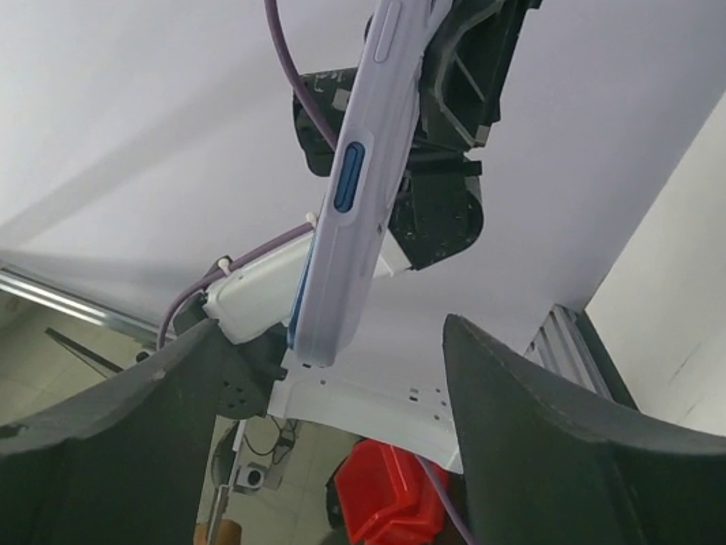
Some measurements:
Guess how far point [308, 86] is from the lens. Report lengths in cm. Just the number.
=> 34.1
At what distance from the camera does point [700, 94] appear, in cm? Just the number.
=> 65.6
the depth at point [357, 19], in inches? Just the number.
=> 25.5
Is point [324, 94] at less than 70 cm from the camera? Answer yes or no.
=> Yes
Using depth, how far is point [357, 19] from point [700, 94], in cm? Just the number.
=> 42.8
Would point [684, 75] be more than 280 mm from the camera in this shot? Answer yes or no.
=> Yes
